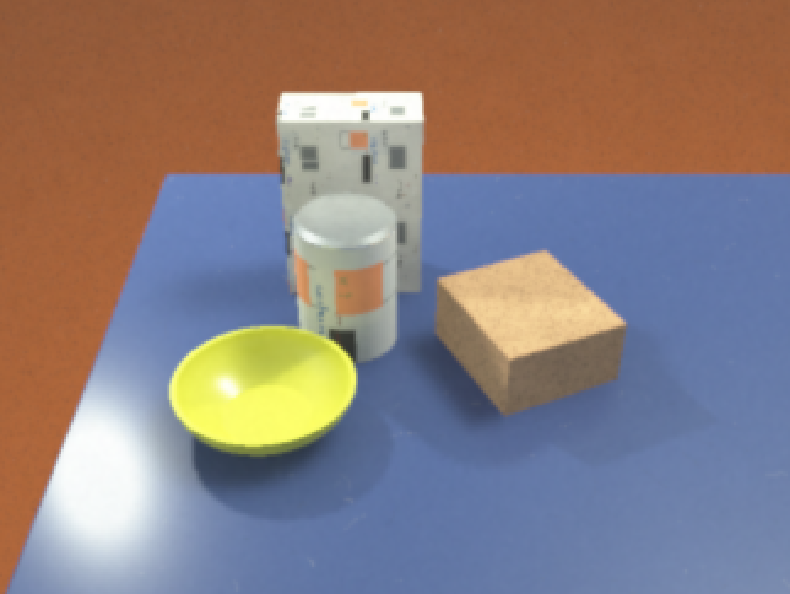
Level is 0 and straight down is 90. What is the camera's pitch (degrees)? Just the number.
35

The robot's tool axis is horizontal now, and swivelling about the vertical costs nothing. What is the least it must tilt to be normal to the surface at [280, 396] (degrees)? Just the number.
88

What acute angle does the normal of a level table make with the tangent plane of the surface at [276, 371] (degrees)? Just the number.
59

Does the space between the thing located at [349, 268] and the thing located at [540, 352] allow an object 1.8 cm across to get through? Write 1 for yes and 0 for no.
1

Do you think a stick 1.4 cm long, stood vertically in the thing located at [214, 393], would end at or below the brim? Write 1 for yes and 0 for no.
1

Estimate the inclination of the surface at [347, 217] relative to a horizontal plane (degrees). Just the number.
0

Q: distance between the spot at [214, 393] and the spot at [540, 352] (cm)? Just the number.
23.2

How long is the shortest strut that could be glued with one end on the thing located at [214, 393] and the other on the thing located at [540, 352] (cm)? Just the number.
8.8

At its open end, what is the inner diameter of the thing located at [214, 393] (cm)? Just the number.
12.0

